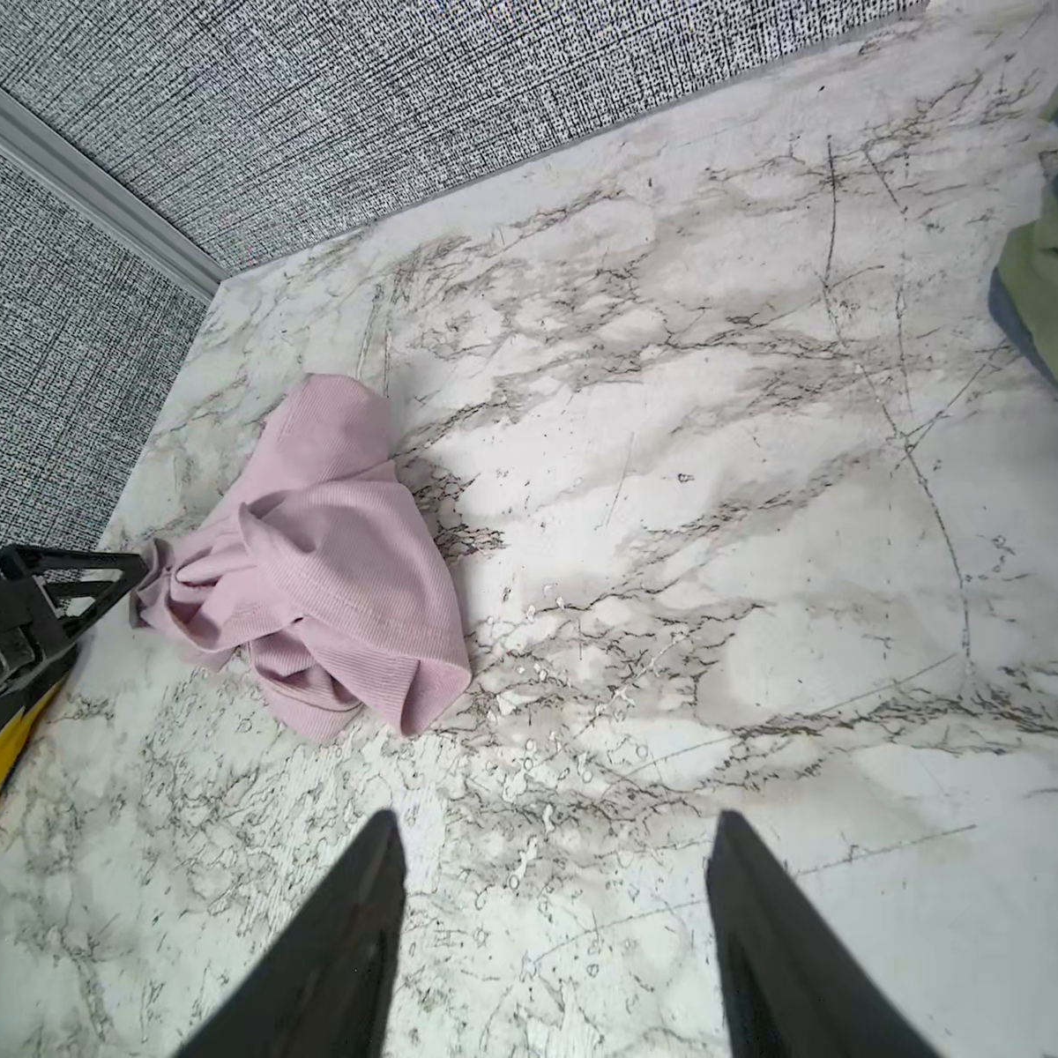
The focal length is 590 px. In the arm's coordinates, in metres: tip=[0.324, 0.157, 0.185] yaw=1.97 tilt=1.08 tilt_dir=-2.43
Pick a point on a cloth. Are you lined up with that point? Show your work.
Cloth: pixel (333, 567)
Where the gripper would land if lowered straight down: (777, 861)
Error right in the picture ≈ -0.188 m
Error up in the picture ≈ 0.128 m
Picture right, in the arm's axes = (cos(yaw), sin(yaw)) = (cos(1.97), sin(1.97)) = (-0.389, 0.921)
Picture up, in the arm's axes = (-sin(yaw), cos(yaw)) = (-0.921, -0.389)
Move = error right · picture right + error up · picture up = -0.188 · (-0.389, 0.921) + 0.128 · (-0.921, -0.389) = (-0.045, -0.223) m
Target = tip + move = (0.324, 0.157) + (-0.045, -0.223) = (0.279, -0.066) m
Length of the move = √((-0.045)² + (-0.223)²) = 0.227 m
Lined up (within 0.02 m)? 0.227 ≥ 0.02, so no
